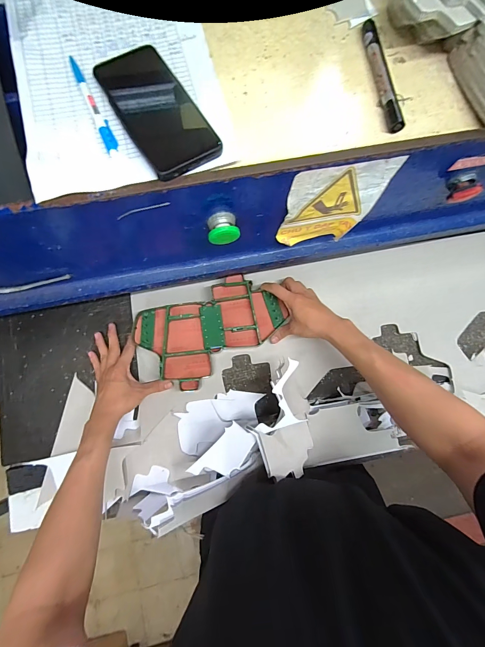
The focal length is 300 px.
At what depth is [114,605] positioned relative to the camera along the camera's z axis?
51.06 inches

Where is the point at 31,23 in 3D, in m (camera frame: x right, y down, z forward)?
(-0.239, -0.341, 0.346)

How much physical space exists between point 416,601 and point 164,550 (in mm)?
1554

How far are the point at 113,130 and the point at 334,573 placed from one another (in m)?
0.46

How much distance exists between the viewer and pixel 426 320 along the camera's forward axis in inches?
24.19

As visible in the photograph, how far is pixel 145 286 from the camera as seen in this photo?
495mm

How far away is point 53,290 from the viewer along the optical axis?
1.589 ft

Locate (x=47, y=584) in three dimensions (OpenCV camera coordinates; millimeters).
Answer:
(-202, 271, 316)

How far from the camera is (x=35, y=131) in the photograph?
319 millimetres

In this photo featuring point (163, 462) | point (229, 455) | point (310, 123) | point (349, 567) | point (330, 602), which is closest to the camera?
point (330, 602)

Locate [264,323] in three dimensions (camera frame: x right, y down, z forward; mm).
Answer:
(42, -1, 588)

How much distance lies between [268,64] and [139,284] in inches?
13.25

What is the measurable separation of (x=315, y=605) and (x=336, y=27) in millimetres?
574

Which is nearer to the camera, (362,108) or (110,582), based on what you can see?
(362,108)

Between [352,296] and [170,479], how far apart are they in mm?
503

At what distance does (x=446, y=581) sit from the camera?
8.30 inches

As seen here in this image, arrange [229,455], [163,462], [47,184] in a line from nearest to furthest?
1. [47,184]
2. [229,455]
3. [163,462]

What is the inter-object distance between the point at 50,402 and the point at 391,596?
593 mm

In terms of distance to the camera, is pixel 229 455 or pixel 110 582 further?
pixel 110 582

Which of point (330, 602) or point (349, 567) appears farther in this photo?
point (349, 567)

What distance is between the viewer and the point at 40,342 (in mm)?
603

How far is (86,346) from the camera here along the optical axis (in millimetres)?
600

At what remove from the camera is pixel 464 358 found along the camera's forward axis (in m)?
0.60
